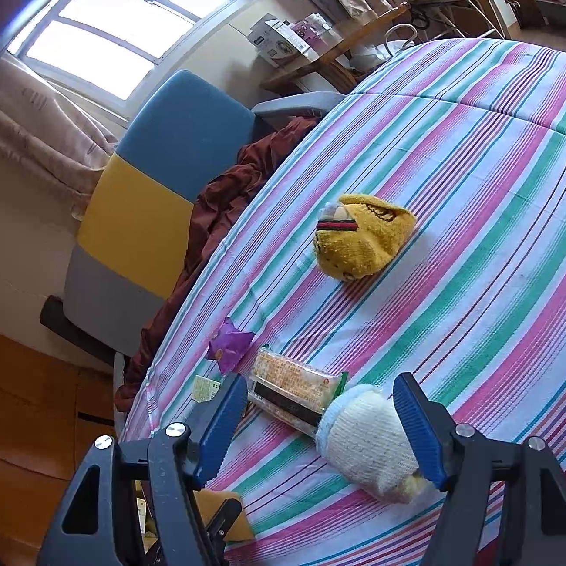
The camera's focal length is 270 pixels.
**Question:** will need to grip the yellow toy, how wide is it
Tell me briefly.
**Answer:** 6.1 cm or so.

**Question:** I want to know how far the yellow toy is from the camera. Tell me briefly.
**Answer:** Its depth is about 18.2 cm.

